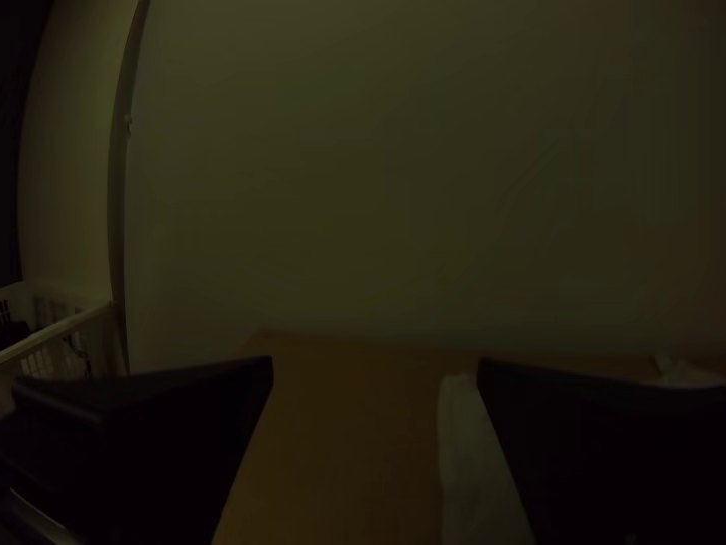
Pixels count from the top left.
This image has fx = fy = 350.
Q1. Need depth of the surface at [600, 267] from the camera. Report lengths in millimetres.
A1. around 524 mm

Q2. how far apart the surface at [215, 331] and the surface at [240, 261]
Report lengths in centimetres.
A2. around 15.9 cm

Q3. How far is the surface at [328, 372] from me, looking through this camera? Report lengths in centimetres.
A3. around 46.3 cm

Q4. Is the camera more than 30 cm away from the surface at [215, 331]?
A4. yep

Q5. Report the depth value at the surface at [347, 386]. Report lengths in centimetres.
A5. around 42.9 cm

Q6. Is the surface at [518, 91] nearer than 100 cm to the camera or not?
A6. yep

